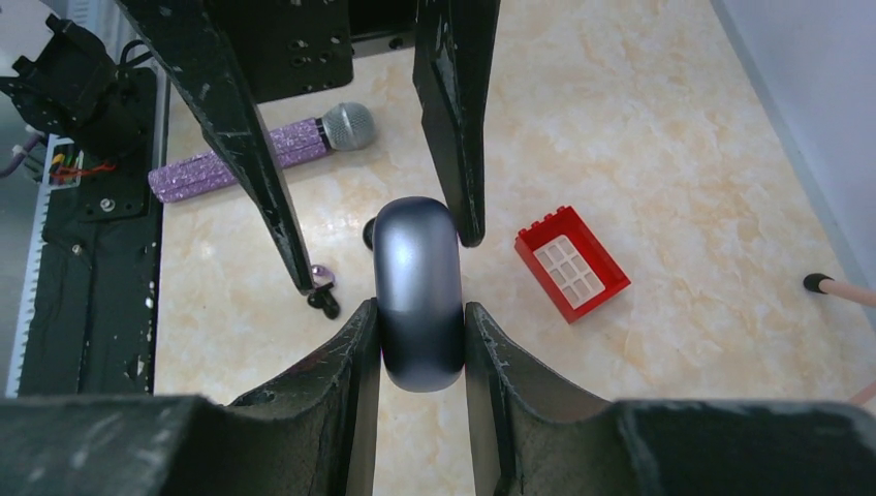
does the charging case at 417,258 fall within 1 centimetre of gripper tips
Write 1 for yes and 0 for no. 0
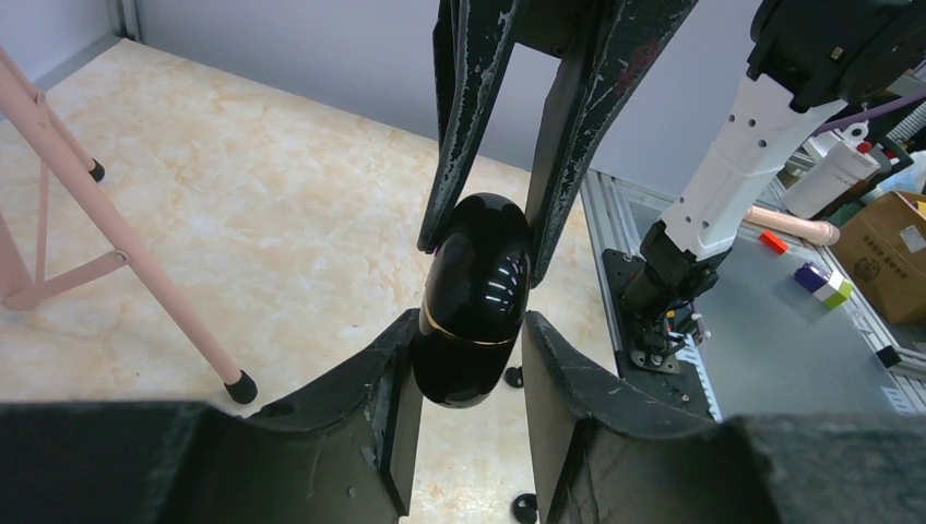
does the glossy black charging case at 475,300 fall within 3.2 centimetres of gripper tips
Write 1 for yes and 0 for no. 0
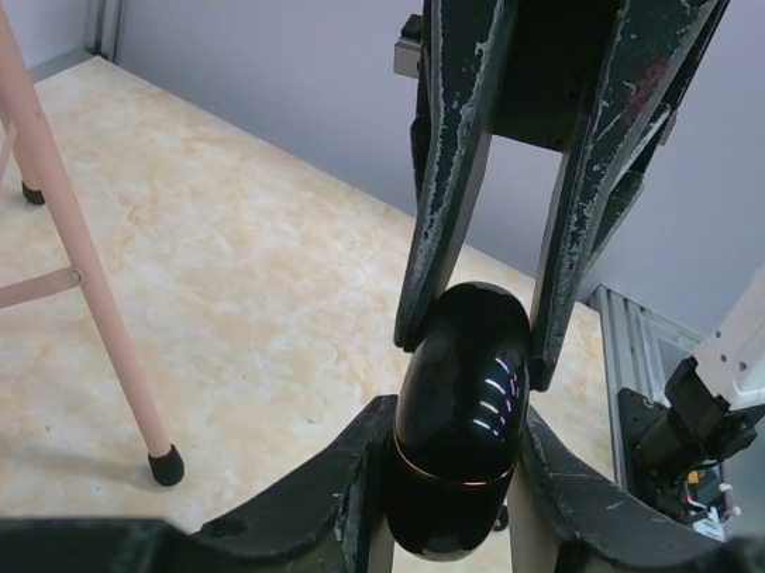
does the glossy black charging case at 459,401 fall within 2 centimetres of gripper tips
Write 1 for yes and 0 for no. 0
